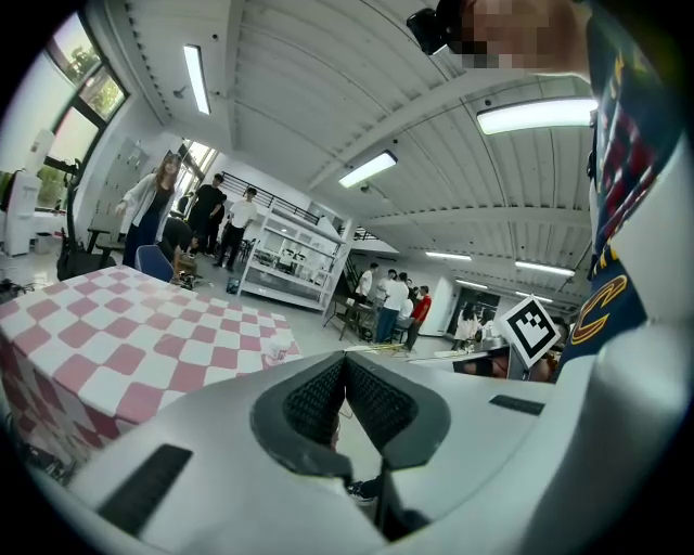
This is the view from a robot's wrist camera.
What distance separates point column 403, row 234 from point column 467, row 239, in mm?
I'd say 1793 mm.

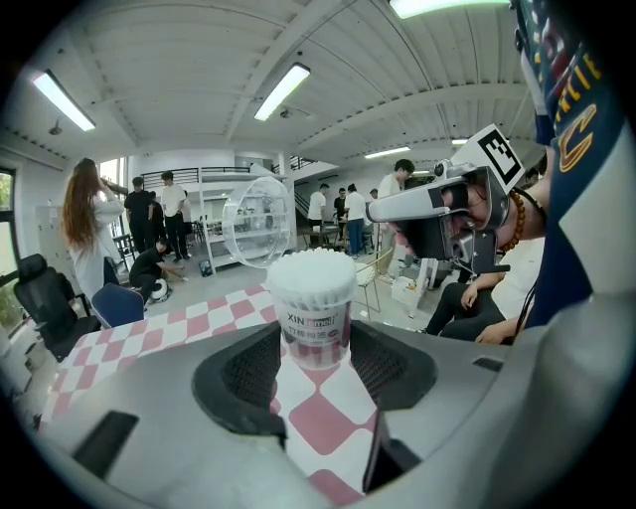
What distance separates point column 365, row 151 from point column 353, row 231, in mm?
I'd say 3063 mm.

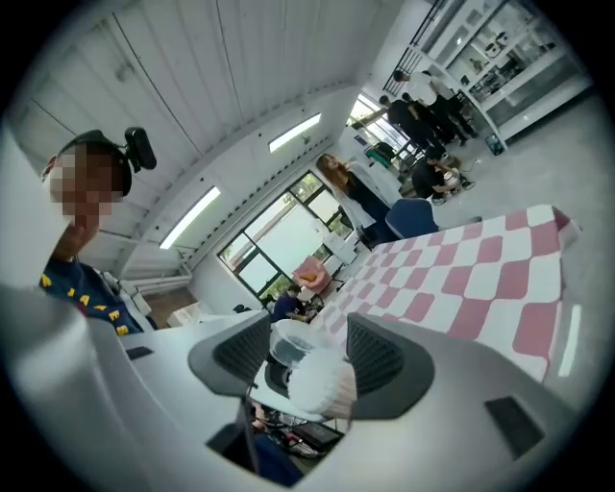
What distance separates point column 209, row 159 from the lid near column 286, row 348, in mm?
I'd say 2242 mm.

